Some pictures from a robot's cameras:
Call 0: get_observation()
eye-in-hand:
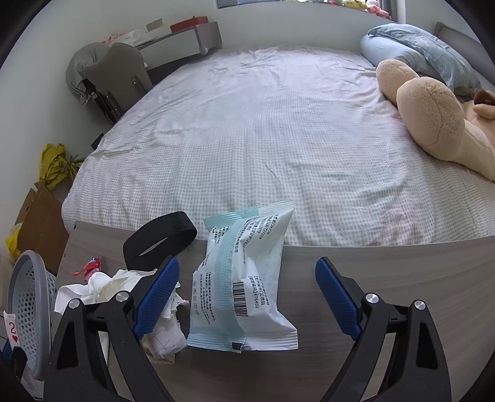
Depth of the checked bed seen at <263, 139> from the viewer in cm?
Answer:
Roughly 36.2 cm.
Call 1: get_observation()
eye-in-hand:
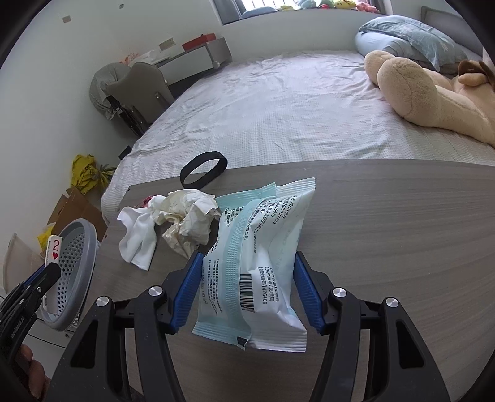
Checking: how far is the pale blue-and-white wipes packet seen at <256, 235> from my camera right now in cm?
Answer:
Roughly 10.5 cm.
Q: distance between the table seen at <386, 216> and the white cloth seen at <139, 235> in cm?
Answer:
Roughly 29.0 cm.
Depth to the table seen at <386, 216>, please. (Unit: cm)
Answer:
Roughly 15.2 cm.
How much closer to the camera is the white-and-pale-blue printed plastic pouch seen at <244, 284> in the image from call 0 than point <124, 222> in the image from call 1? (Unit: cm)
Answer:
11.0 cm.
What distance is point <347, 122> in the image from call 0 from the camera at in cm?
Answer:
Roughly 37.1 cm.
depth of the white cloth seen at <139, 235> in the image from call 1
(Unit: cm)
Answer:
Roughly 21.9 cm.
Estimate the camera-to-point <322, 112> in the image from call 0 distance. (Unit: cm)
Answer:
Roughly 40.0 cm.
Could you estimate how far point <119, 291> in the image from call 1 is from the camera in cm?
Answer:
Roughly 19.4 cm.
